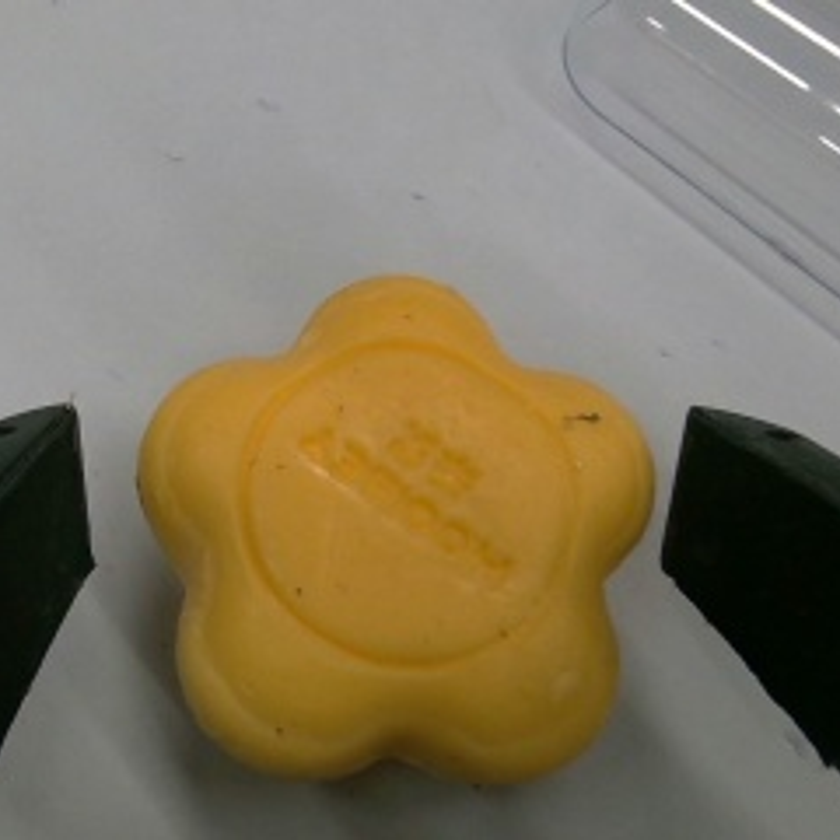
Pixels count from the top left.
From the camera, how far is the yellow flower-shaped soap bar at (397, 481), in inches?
3.4 inches.

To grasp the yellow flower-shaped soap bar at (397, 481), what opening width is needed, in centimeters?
5.7 centimeters.

